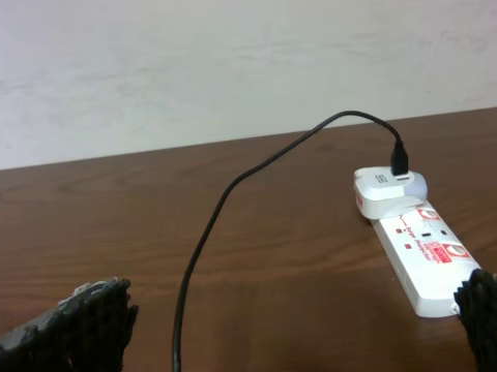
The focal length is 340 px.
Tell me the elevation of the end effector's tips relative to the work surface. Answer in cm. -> 16.6 centimeters
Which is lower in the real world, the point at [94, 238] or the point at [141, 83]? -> the point at [94, 238]
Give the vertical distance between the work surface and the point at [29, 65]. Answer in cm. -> 17.1 centimeters
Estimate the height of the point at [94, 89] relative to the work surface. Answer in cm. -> 12.3 centimeters
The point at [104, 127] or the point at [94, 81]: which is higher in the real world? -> the point at [94, 81]
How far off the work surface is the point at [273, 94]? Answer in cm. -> 7.5 centimeters
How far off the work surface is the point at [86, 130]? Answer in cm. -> 5.6 centimeters
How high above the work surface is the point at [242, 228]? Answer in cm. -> 0.0 centimeters
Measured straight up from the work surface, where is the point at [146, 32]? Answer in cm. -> 19.6 centimeters
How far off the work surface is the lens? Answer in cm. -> 24.5 centimeters
